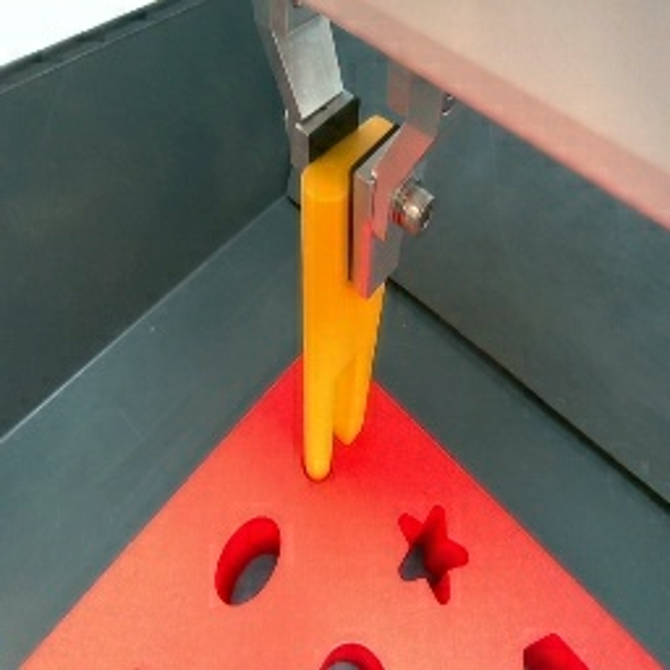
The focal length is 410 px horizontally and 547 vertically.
Seen from the camera, the point at (194, 454) lies at a depth of 28.3 centimeters.
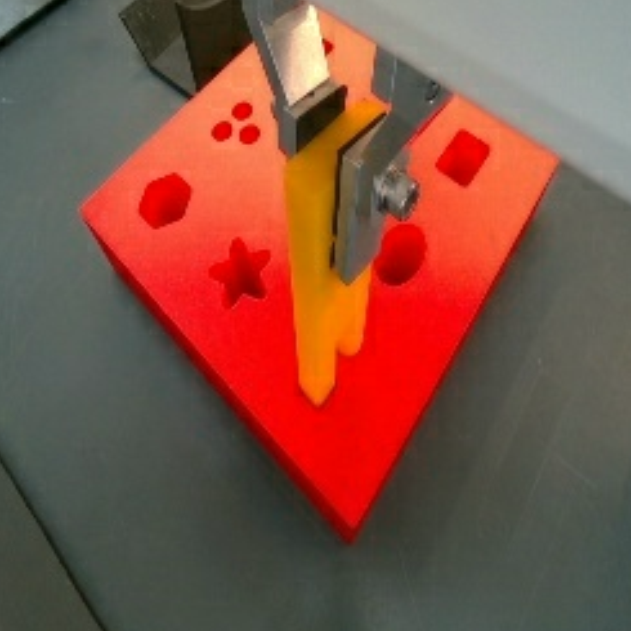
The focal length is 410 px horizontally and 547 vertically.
Seen from the camera, the point at (104, 166) lies at a depth of 34.3 centimeters.
